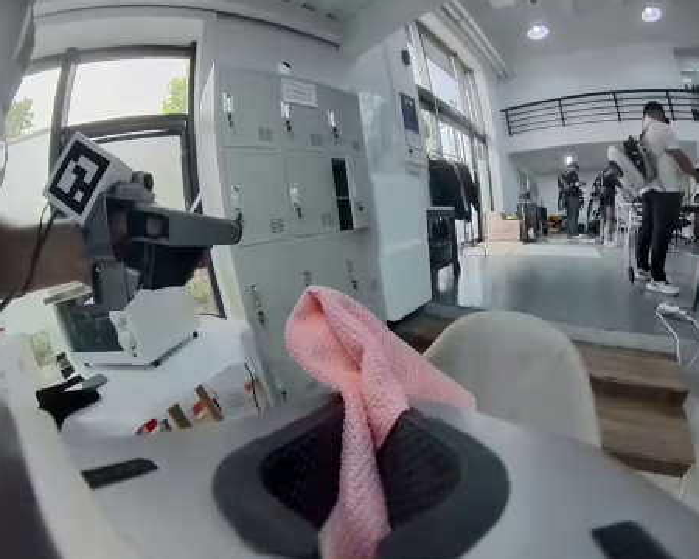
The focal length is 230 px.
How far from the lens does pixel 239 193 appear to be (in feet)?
3.102

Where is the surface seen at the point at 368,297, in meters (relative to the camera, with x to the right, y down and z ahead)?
(0.123, 0.114, 1.485)

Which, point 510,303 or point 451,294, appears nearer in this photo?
point 510,303

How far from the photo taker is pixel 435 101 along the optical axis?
9.976 ft

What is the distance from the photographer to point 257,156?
3.177ft

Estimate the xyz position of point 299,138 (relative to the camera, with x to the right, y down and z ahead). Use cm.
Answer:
(-26.5, -71.4, 108.4)

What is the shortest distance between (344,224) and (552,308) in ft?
4.964

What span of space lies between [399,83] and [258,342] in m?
2.912

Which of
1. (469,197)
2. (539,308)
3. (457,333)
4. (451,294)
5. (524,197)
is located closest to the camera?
(457,333)

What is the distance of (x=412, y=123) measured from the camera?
7.587ft

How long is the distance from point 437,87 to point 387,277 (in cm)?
387.0

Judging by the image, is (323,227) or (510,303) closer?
(323,227)

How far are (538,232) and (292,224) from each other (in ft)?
18.801

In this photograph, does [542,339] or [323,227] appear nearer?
[542,339]

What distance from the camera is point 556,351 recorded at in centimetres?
26.7

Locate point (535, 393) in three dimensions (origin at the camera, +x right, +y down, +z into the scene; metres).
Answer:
(0.291, 0.183, 0.285)

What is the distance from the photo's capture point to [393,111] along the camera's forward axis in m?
2.112

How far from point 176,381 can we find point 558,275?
2.833m

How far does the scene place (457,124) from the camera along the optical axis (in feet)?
11.828

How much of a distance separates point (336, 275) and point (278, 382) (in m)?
0.647

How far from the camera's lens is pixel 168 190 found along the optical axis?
1.355m

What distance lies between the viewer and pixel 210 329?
70.9cm

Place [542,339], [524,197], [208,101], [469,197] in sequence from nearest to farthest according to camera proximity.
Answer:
[542,339] < [208,101] < [469,197] < [524,197]
